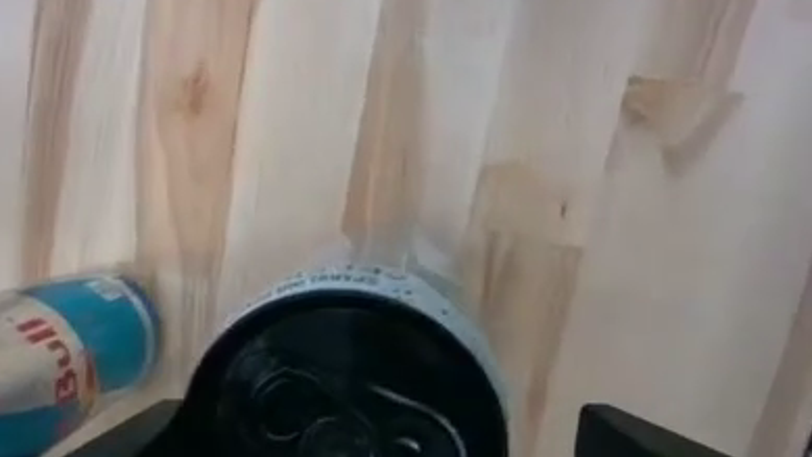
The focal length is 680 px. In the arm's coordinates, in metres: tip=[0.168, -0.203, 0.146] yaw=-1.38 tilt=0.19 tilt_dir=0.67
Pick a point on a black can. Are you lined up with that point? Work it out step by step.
Black can: at (347, 418)
Where the gripper would land: (385, 431)
Offset right in the image ≈ -0.006 m
Offset up in the image ≈ 0.003 m
Image right, in the arm's axes = (cos(yaw), sin(yaw)) = (cos(-1.38), sin(-1.38)) = (0.190, -0.982)
Image up, in the arm's axes = (-sin(yaw), cos(yaw)) = (0.982, 0.190)
Move = offset right × image right + offset up × image up = -0.006 × (0.190, -0.982) + 0.003 × (0.982, 0.190) = (0.002, 0.006) m
Goal = tip + move = (0.168, -0.203) + (0.002, 0.006) = (0.170, -0.197) m
Length of the move = √(0.002² + 0.006²) = 0.006 m
Lined up (within 0.02 m)? 0.006 < 0.02, so yes
